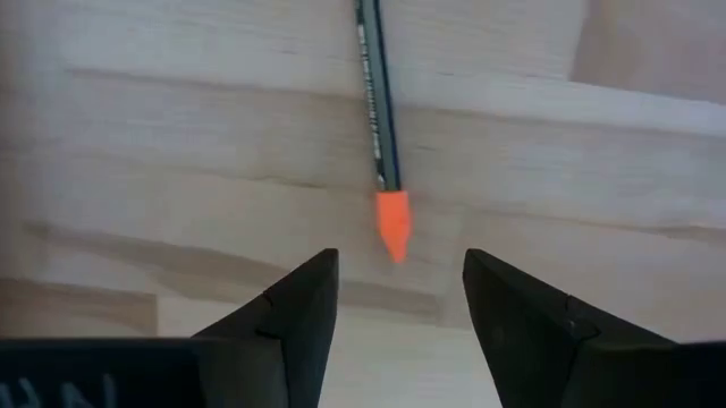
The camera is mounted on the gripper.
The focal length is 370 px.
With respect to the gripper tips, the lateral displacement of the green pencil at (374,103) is 0.3 in left.
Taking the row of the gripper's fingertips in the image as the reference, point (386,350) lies below it.
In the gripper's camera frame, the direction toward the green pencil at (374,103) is up.
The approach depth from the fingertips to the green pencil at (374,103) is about 1.1 in.
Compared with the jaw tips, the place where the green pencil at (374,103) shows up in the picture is higher.
